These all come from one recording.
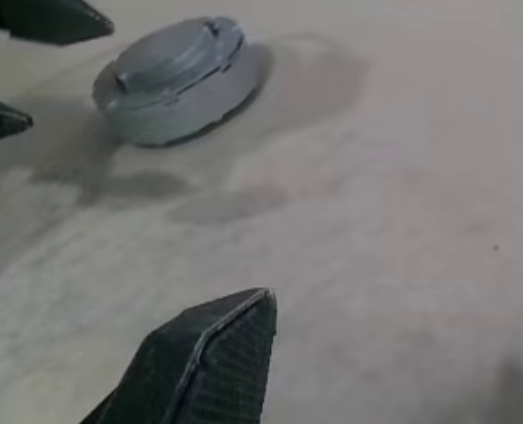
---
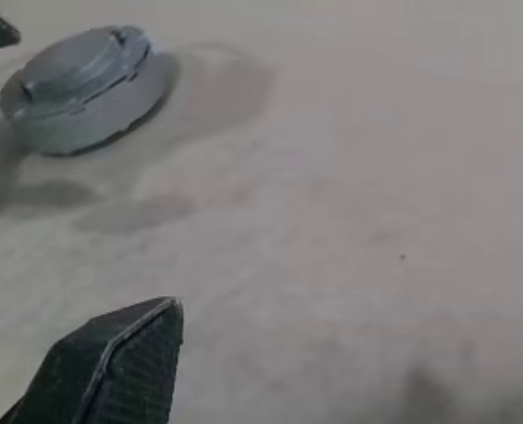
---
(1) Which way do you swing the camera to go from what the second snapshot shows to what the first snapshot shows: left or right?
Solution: left
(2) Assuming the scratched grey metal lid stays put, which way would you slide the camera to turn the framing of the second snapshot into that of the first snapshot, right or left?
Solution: left
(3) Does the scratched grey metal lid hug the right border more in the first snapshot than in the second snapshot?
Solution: yes
